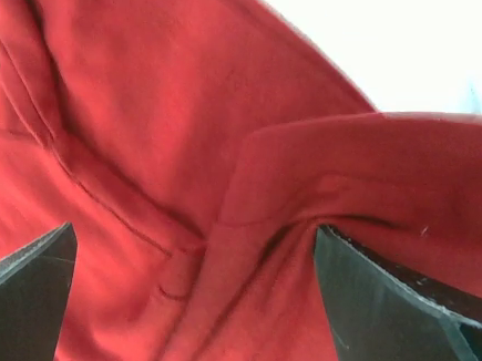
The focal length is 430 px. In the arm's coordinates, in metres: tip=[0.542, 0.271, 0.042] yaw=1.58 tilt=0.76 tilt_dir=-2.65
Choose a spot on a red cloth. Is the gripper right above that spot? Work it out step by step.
Red cloth: pixel (152, 112)
Going straight down, the gripper lands at: (211, 223)
Error right in the image ≈ -0.028 m
Error up in the image ≈ 0.040 m
Image right, in the arm's axes = (cos(yaw), sin(yaw)) = (cos(1.58), sin(1.58)) = (-0.009, 1.000)
Image up, in the arm's axes = (-sin(yaw), cos(yaw)) = (-1.000, -0.009)
Move = error right × image right + error up × image up = -0.028 × (-0.009, 1.000) + 0.040 × (-1.000, -0.009) = (-0.040, -0.028) m
Goal = tip + move = (0.542, 0.271) + (-0.040, -0.028) = (0.502, 0.243) m
Length of the move = √((-0.040)² + (-0.028)²) = 0.049 m
Lined up (within 0.02 m)? 0.049 ≥ 0.02, so no
